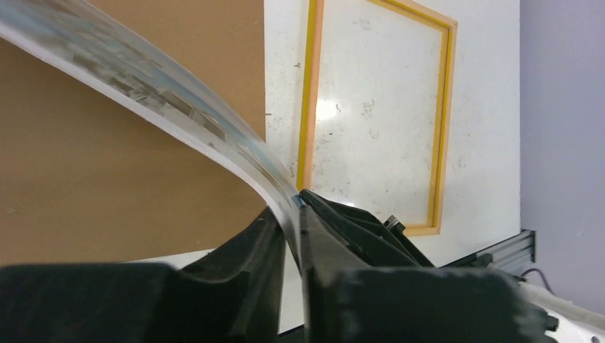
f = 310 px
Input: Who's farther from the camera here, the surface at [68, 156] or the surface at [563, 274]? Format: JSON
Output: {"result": "surface at [563, 274]"}
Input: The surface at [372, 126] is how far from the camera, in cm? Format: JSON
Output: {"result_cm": 55.7}
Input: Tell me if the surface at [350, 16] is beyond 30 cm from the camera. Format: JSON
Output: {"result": true}
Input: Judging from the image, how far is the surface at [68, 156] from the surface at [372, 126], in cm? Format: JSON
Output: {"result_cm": 45.2}
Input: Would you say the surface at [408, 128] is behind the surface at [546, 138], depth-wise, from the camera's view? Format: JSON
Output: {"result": false}
